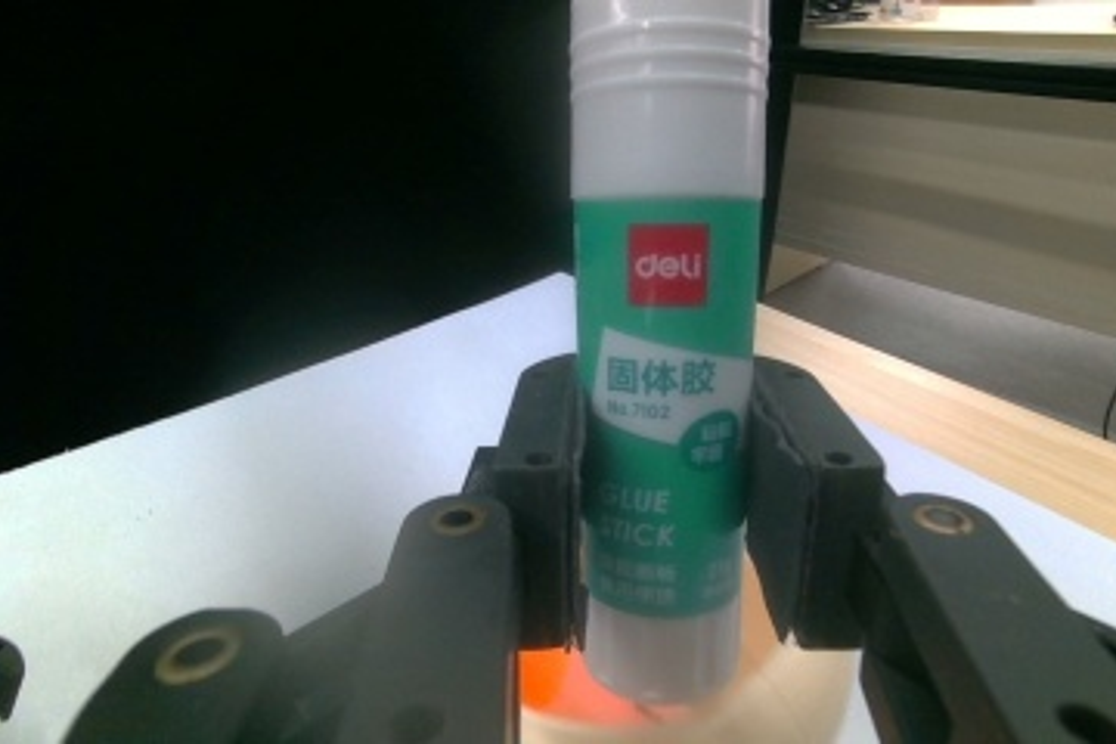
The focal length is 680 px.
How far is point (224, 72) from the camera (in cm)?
65.6
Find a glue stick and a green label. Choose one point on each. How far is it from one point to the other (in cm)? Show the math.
Glue stick: at (671, 54), depth: about 8.0 cm
Green label: at (664, 249), depth: about 8.5 cm
Offset across the image: about 2.2 cm
Depth offset = 8.5 - 8.0 = 0.5 cm
Total distance = sqrt(offset across the image^2 + depth offset^2) = sqrt(2.2^2 + 0.5^2) = 2.3 cm
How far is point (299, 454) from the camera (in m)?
0.353
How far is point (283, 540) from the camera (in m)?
0.298
